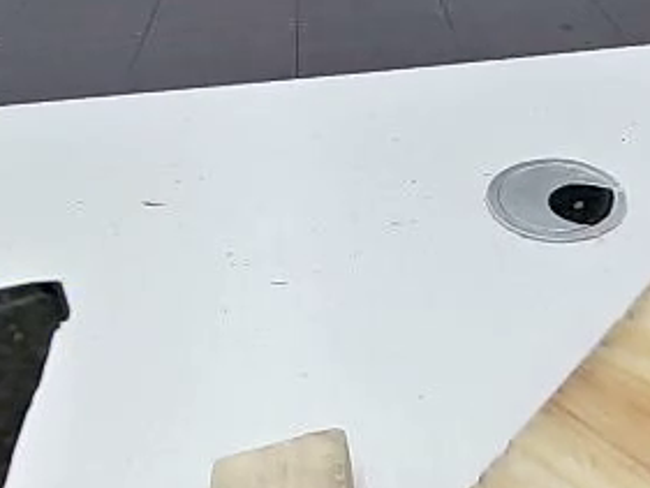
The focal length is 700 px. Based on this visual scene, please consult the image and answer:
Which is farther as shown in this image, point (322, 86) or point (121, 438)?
point (322, 86)

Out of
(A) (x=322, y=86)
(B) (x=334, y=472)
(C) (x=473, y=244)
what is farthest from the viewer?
(A) (x=322, y=86)

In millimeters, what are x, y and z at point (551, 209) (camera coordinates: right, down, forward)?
(101, -16, 303)

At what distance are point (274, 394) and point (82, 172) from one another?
0.190 metres

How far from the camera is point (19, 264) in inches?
12.72

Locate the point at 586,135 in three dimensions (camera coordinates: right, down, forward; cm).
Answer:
(13.5, -5.7, 34.9)

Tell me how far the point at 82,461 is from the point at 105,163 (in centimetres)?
19.0

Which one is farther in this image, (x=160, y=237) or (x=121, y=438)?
(x=160, y=237)

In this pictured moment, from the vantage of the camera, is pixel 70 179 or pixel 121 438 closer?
pixel 121 438

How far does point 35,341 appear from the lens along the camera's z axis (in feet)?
0.324

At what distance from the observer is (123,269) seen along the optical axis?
312 mm

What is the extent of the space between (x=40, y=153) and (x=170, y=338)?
6.87 inches

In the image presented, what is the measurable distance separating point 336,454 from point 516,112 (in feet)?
0.802

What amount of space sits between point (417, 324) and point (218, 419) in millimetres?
77

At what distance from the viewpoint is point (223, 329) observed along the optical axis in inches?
10.76

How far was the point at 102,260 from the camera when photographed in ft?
1.044

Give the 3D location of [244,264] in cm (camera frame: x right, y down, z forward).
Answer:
(-3.3, 0.9, 30.2)

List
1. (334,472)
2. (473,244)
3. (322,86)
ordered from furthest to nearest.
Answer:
(322,86), (473,244), (334,472)

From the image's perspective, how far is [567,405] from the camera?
0.191 meters

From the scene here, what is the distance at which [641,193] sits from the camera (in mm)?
305

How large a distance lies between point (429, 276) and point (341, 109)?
15.2 cm

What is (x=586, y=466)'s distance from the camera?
0.175 m

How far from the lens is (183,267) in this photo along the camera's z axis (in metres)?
0.306
